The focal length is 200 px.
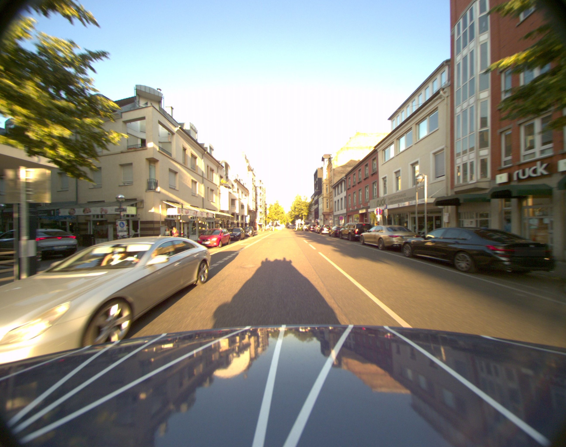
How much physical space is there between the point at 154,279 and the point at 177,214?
13.5 metres

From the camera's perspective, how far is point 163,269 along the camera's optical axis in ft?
11.5

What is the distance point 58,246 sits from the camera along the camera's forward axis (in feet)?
32.6

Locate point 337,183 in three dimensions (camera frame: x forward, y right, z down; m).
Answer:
(38.14, 10.33, -8.04)

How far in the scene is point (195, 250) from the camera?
5554 millimetres

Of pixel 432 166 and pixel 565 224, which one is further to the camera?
pixel 432 166

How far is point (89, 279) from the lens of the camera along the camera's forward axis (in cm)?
336

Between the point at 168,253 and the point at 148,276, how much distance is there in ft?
2.89

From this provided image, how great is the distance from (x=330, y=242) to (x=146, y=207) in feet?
49.6

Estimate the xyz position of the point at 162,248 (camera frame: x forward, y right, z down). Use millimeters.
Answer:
(4121, -2526, 476)

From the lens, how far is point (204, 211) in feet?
78.7

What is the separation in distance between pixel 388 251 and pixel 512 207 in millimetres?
5464

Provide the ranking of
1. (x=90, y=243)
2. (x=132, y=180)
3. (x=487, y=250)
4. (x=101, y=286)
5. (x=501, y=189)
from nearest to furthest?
(x=101, y=286) → (x=487, y=250) → (x=501, y=189) → (x=132, y=180) → (x=90, y=243)

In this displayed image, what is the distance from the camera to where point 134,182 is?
1499 cm

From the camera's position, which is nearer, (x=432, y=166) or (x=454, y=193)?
(x=454, y=193)

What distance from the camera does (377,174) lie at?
22203 millimetres

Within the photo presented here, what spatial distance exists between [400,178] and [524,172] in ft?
34.3

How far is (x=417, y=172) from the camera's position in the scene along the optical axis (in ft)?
52.6

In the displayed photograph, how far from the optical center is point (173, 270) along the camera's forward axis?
4.06 m

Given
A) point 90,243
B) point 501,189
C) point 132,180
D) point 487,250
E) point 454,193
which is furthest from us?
point 90,243

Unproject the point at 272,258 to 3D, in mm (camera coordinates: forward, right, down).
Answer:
(9723, -570, 1603)

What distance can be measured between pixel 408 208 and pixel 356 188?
13.7m

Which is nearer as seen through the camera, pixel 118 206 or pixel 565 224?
pixel 565 224
